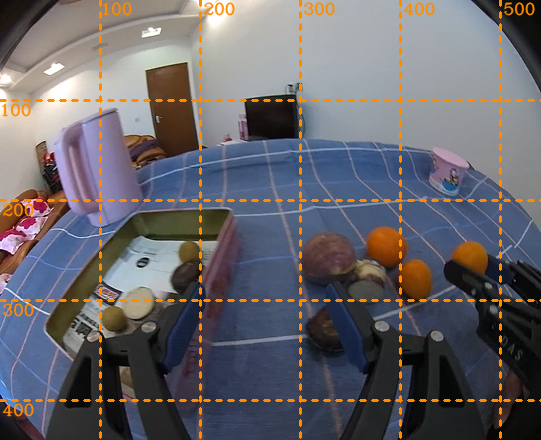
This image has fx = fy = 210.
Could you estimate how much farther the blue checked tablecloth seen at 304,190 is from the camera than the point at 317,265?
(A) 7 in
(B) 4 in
A
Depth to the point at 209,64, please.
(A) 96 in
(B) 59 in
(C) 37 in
A
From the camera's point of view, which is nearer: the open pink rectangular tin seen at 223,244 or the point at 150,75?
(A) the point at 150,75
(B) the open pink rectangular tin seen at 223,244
B
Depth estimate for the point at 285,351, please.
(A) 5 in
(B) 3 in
A
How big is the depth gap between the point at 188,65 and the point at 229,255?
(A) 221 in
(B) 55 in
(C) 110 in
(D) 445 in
C
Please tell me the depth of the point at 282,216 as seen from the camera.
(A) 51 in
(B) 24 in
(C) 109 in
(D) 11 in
D
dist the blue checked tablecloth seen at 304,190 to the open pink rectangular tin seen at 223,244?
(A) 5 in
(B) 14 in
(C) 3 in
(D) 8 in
D
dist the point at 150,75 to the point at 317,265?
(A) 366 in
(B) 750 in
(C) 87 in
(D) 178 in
D
